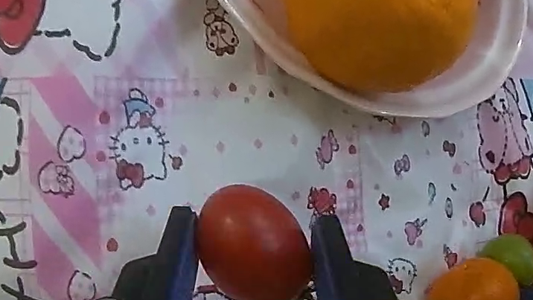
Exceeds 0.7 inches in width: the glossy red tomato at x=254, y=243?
yes
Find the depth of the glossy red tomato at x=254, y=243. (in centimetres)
Close to 10.8 centimetres.
